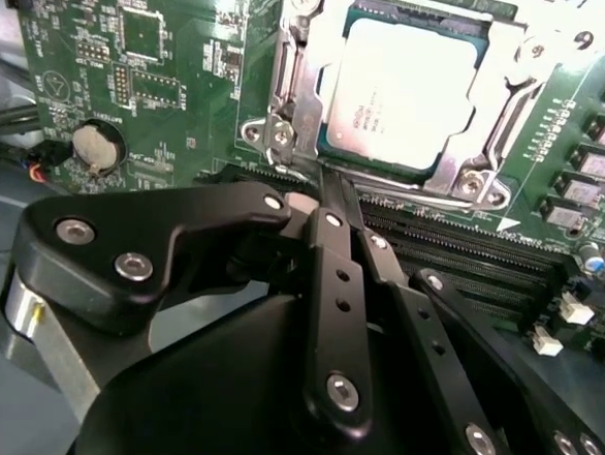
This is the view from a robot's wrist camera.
real distance the green motherboard at pixel column 146, row 65 to the surface at column 474, row 351 = 5.7 inches
real distance the cpu at pixel column 404, row 92 to the coin cell battery at pixel column 96, row 147 = 5.0 inches
real distance the surface at column 341, row 238 to the surface at column 52, row 307 = 2.8 inches
real distance the surface at column 135, row 367 to the surface at column 587, row 392 = 7.3 inches
real distance the surface at column 171, row 303 to the surface at column 296, row 417 = 1.9 inches
far object the green motherboard at pixel column 146, row 65 vs the cpu at pixel column 404, row 92 = the green motherboard
the coin cell battery at pixel column 96, row 147 camera range = 6.7 inches
